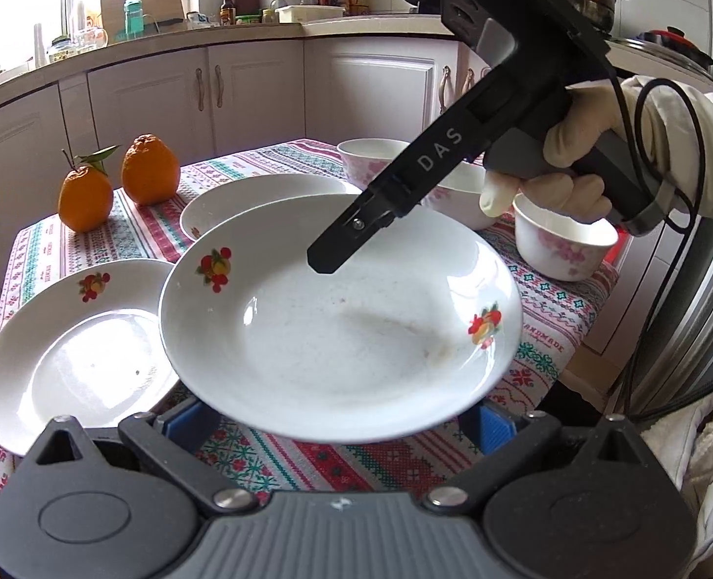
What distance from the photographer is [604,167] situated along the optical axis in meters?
0.158

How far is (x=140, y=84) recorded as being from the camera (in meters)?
0.796

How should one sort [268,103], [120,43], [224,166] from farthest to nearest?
[268,103], [120,43], [224,166]

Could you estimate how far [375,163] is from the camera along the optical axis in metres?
0.396

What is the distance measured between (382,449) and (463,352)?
6.5cm

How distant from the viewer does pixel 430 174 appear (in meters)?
0.131

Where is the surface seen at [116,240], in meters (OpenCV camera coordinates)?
(-0.265, -0.057, 0.341)

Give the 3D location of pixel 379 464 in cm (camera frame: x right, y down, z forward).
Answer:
(1.2, 8.7, 16.7)

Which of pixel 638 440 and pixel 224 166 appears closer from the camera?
pixel 638 440

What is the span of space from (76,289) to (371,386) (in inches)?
9.84

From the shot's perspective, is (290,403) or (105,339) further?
(105,339)

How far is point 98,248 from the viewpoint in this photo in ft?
1.073

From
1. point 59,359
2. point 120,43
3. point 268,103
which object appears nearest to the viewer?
point 59,359

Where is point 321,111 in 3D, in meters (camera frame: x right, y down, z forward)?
(-0.121, -0.647, 1.209)

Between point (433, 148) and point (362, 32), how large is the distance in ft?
3.343

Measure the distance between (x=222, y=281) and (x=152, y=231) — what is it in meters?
0.231

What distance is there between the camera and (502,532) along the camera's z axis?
47mm

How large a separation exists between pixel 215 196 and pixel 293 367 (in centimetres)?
26.8

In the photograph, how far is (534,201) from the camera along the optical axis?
0.181 metres

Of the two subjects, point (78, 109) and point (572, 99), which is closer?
point (572, 99)

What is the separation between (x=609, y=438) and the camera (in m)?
0.074

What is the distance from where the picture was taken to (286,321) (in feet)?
0.623

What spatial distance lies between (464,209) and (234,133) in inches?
40.54
